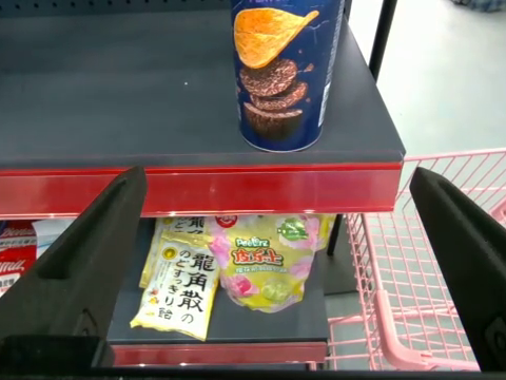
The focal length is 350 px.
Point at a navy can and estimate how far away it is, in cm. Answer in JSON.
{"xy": [286, 30], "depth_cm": 19.9}
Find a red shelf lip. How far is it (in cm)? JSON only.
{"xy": [307, 188], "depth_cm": 26.9}
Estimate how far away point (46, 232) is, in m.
0.68
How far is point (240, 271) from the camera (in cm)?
56.1
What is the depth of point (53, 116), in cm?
31.5
